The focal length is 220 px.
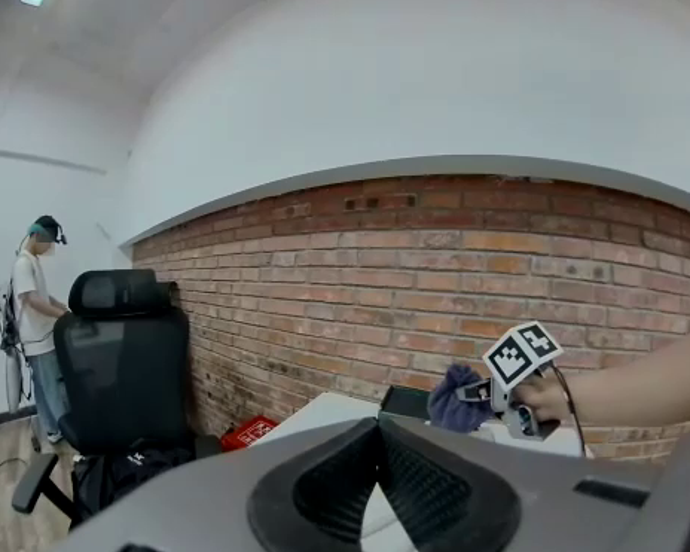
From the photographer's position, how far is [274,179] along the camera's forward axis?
0.690m

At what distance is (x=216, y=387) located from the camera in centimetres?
104.5

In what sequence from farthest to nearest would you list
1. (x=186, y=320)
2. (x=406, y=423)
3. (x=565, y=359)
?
(x=186, y=320) → (x=565, y=359) → (x=406, y=423)

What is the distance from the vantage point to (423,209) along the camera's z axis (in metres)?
0.615

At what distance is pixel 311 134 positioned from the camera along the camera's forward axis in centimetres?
63.6

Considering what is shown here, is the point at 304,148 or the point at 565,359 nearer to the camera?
the point at 565,359

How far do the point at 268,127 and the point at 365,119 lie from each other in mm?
381

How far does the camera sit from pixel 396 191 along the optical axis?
655 millimetres

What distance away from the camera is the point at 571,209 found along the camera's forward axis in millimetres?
419

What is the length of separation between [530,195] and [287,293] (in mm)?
831

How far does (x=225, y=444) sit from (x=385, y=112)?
47.02 inches

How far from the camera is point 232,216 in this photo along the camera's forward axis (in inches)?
39.94

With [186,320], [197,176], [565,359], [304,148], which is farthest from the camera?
[197,176]

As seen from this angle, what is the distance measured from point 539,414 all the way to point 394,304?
0.455m

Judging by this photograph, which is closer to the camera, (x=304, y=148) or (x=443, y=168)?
(x=443, y=168)

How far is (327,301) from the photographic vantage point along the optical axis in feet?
2.426

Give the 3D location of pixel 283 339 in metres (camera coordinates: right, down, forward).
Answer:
(-0.238, 0.238, 0.823)

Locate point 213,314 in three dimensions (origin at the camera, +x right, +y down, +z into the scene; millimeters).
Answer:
(-663, 178, 1055)

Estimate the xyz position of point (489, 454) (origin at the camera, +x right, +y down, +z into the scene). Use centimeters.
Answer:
(5.1, 6.4, 5.5)

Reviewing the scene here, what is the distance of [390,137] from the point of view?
52.1cm

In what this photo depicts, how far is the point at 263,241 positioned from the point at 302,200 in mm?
233

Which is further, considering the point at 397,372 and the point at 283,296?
the point at 283,296

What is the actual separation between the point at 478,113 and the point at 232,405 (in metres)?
1.462
